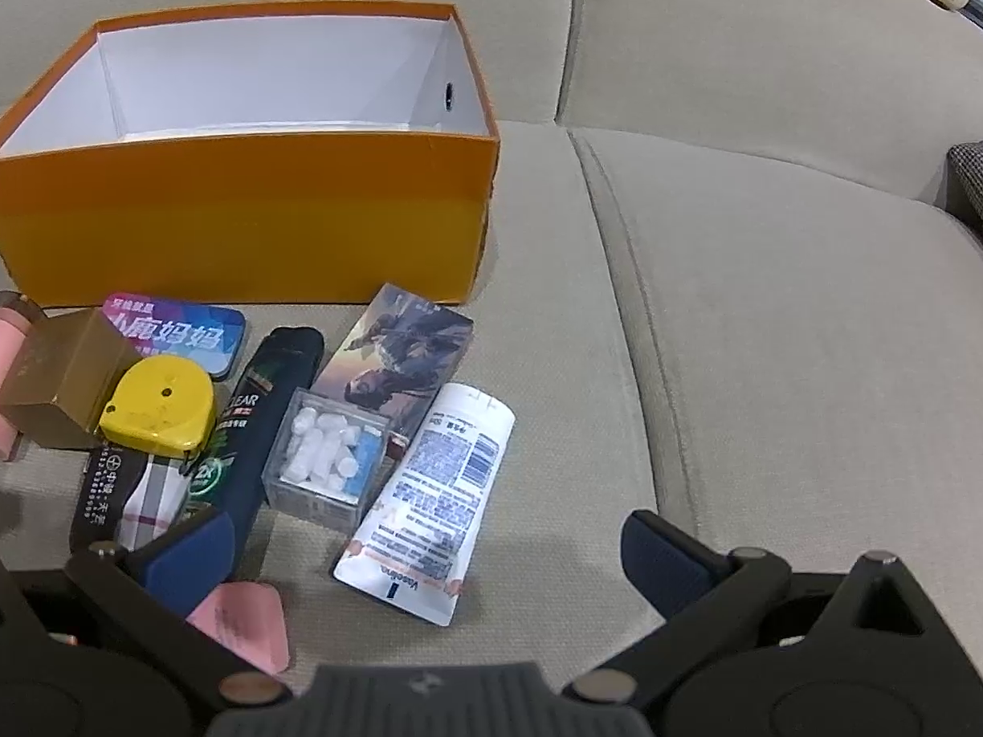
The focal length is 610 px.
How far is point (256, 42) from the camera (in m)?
0.43
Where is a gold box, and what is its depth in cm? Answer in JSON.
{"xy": [63, 380], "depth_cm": 25.9}
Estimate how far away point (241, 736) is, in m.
0.05
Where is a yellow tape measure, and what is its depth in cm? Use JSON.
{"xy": [158, 409], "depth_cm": 28.2}
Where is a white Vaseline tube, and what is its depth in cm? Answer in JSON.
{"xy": [430, 496], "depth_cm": 29.2}
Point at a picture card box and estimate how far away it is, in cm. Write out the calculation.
Pixel: (391, 356)
Opposite edges: (352, 329), (439, 387)
Size in pixels = sqrt((439 - 352)^2 + (387 - 329)^2) = 105 px
Real size ≈ 5.9 cm
Depth = focal length * real size / size in pixels = 610 * 5.9 / 105 = 34.3 cm
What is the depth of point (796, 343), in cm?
42.0
